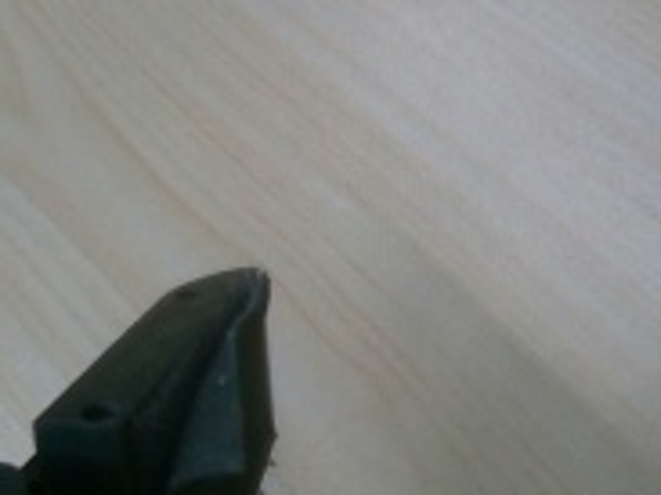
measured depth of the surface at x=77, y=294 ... 15 cm
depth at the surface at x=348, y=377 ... 13 cm
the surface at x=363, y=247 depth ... 14 cm
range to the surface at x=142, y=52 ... 17 cm
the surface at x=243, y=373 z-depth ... 9 cm
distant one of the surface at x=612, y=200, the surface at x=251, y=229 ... the surface at x=251, y=229
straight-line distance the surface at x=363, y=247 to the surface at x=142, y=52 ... 7 cm
